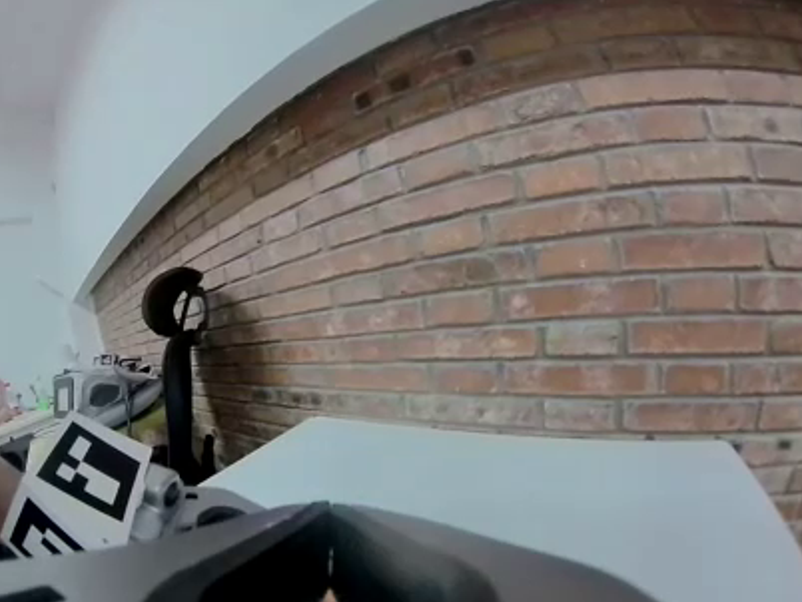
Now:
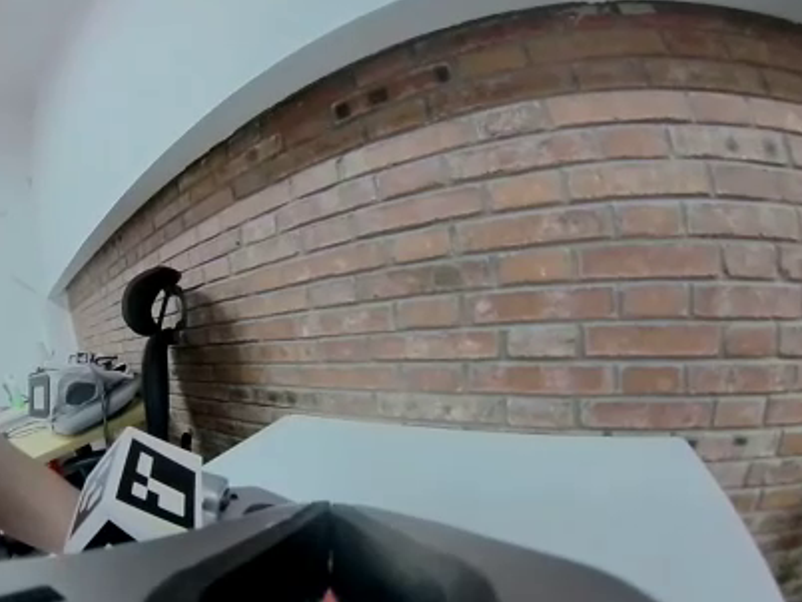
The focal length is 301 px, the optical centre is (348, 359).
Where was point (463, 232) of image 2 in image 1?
[496, 222]
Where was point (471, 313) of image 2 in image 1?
[506, 309]
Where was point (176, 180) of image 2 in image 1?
[196, 180]
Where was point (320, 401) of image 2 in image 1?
[345, 403]
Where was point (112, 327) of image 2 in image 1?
[137, 330]
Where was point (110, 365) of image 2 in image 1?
[134, 367]
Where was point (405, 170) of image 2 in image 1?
[432, 159]
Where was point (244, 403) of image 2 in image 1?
[267, 404]
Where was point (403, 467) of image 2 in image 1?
[434, 473]
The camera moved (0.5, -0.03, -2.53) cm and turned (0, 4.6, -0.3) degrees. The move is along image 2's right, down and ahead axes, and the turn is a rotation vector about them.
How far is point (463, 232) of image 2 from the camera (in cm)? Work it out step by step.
In image 1: (496, 222)
Lens distortion: too large to triangulate
Estimated depth ≈ 44.0 cm
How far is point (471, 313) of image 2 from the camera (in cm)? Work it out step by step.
In image 1: (506, 309)
Lens distortion: too large to triangulate
Estimated depth ≈ 46.7 cm
